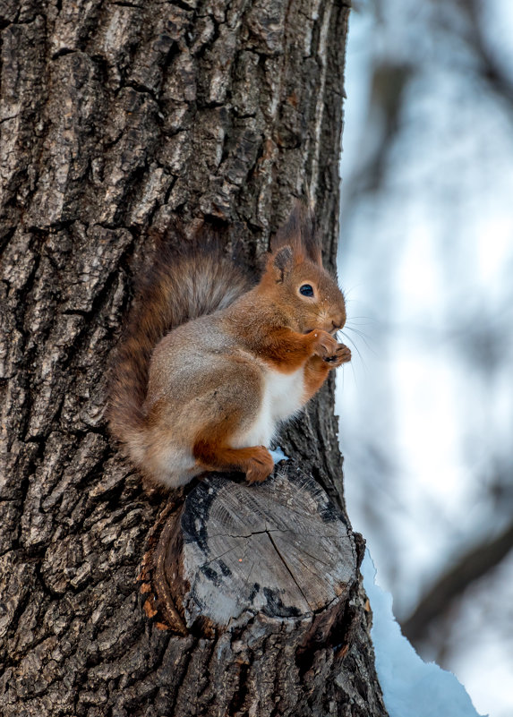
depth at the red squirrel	0.690 m.
